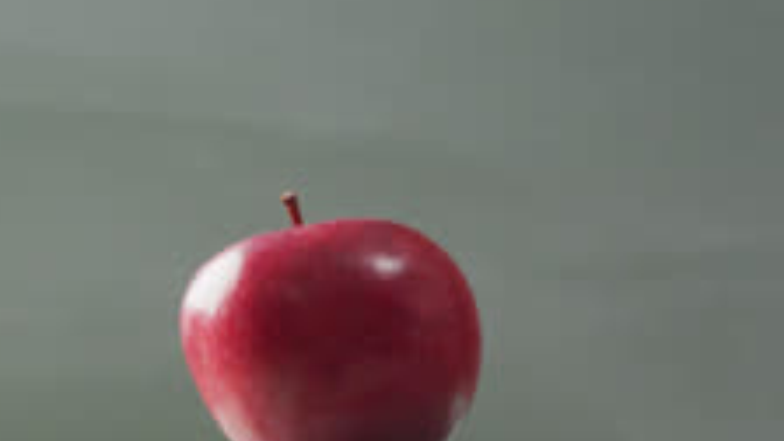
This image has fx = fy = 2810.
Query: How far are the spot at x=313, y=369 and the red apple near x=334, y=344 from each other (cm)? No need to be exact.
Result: 1 centimeter
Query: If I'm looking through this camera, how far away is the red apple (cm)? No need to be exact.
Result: 76 centimeters
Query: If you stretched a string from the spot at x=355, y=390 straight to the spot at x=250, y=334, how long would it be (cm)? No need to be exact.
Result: 3 centimeters
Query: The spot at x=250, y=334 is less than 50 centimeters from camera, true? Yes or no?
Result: No
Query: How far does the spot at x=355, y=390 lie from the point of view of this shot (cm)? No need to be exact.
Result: 77 centimeters
